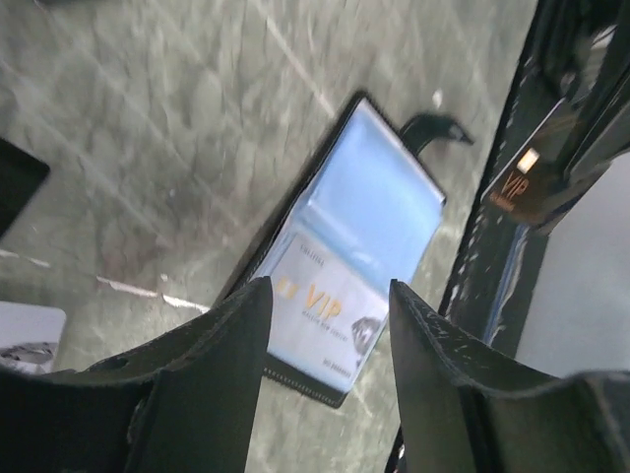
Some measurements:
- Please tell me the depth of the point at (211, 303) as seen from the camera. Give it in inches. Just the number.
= 8.0
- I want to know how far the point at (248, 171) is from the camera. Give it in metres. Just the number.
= 0.206
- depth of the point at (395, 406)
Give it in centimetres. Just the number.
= 29.0
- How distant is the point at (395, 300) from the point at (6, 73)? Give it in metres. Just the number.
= 0.150
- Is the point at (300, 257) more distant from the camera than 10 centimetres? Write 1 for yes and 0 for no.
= 1
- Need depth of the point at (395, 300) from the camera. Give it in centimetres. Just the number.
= 12.6
